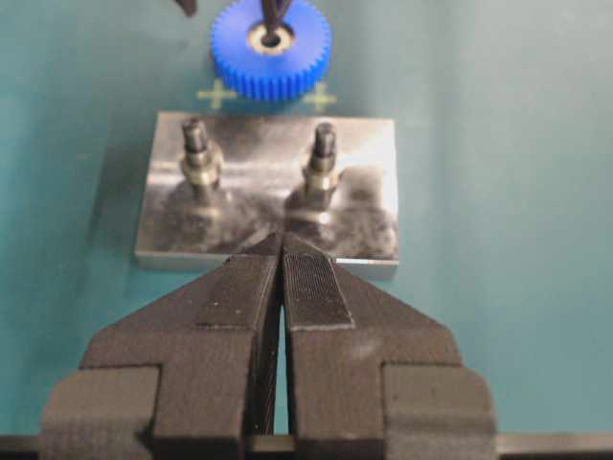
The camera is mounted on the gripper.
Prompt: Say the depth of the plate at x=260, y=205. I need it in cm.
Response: It's 35.8 cm away.

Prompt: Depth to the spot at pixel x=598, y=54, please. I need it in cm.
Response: About 44.1 cm.

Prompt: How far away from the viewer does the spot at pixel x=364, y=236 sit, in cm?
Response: 35.0 cm, roughly.

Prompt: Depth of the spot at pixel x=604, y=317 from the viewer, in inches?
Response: 13.8 in or so.

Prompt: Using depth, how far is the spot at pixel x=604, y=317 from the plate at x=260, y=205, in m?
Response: 0.210 m or so.

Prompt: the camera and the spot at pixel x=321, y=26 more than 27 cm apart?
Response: yes

